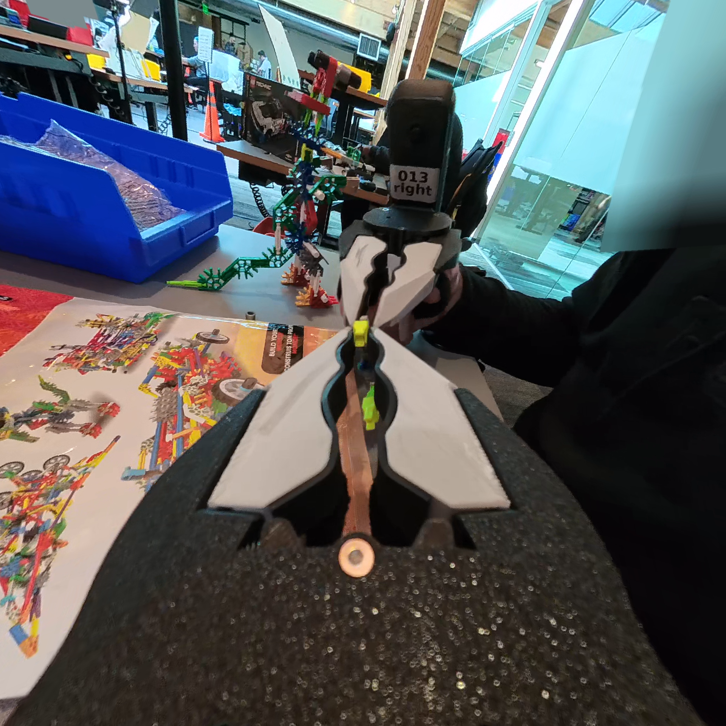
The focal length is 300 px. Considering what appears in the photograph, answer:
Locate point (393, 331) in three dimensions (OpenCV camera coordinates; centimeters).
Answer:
(2.2, -2.3, 22.5)

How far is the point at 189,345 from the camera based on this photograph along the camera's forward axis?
0.823 ft

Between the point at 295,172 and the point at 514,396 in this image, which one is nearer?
the point at 295,172

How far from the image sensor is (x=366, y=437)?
23.2cm

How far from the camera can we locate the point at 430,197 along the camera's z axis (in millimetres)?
255

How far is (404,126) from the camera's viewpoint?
0.21m

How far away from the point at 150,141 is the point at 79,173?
0.22 metres

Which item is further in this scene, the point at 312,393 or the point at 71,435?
the point at 71,435

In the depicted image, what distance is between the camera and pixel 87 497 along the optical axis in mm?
155

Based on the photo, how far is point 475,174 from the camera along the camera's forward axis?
5.327 feet

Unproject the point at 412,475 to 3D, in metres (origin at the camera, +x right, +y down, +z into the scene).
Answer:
(0.011, 0.025, 0.069)

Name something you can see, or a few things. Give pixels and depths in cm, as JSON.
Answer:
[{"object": "table", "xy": [243, 286], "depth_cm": 35.5}, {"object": "blue bin", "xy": [118, 212], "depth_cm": 25.5}]

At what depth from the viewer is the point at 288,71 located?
156.6 centimetres

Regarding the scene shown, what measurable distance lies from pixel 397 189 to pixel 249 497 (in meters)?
0.27

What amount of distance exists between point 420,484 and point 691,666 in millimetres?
256

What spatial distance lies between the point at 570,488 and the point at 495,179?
4350 mm

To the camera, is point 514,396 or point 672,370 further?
point 514,396

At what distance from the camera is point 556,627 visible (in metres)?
0.04
